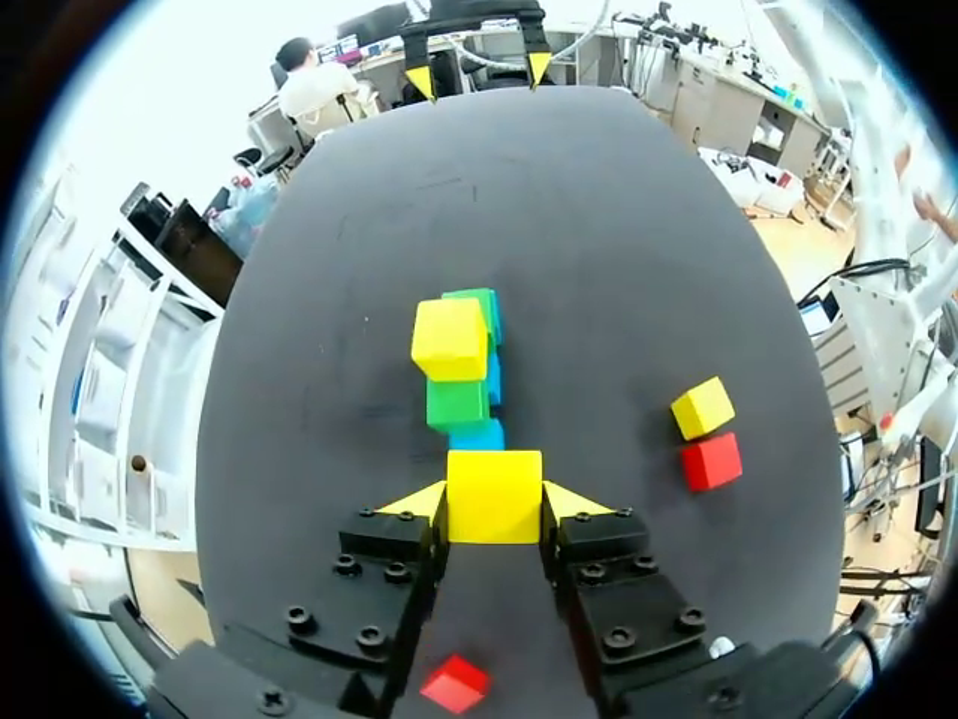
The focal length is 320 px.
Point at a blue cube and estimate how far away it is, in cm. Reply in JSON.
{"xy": [487, 438], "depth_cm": 18.0}
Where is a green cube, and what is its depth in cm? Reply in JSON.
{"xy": [457, 405], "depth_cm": 15.8}
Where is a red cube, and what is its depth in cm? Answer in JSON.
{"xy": [713, 463], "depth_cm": 15.8}
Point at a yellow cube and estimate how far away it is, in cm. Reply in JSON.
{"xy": [494, 487], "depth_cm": 10.0}
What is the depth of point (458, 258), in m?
0.278
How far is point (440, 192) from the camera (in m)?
0.323
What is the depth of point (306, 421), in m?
0.232
